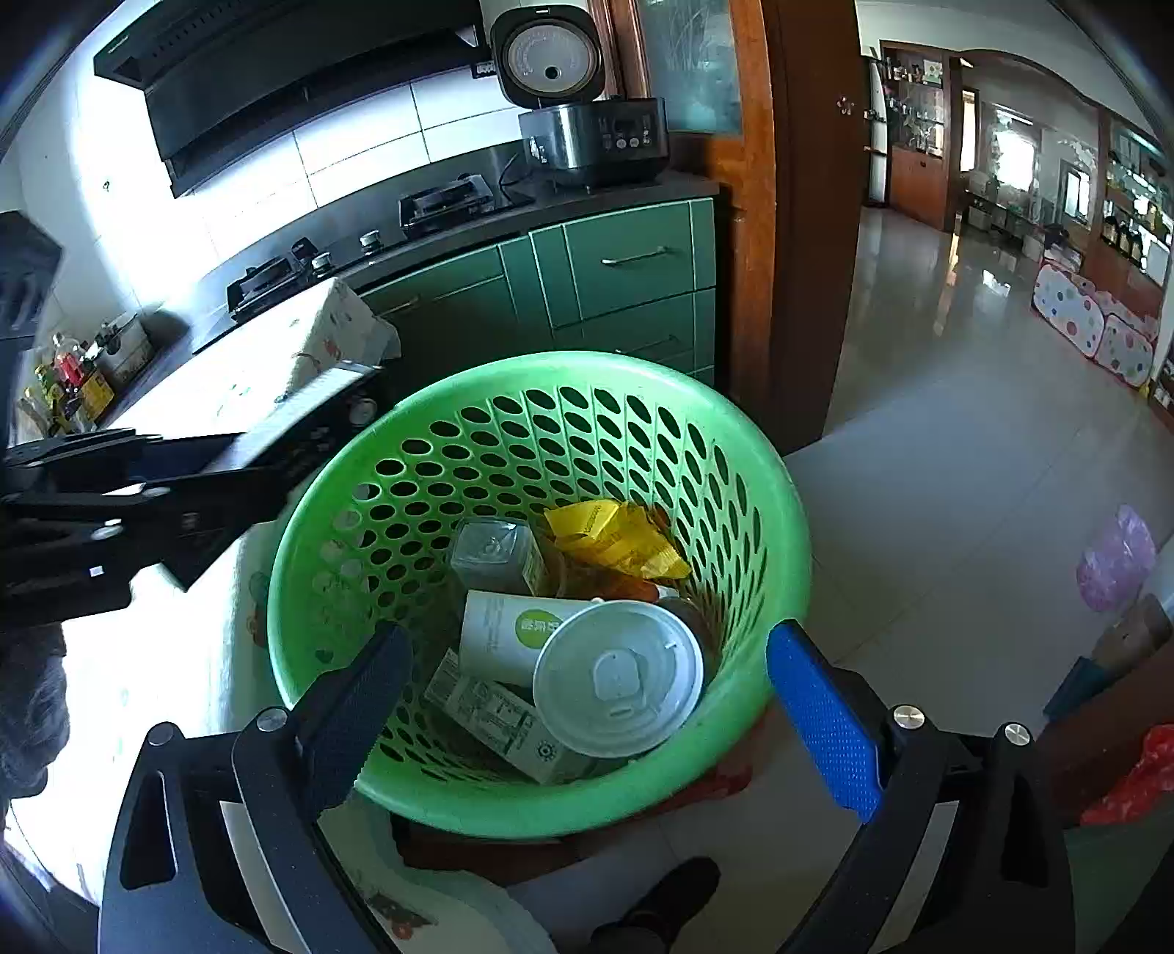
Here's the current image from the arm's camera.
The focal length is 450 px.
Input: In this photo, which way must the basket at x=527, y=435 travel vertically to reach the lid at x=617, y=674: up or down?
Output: down
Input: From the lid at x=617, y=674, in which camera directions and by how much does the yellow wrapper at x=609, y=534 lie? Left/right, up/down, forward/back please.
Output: left: 0.2 cm; up: 7.4 cm; forward: 6.3 cm
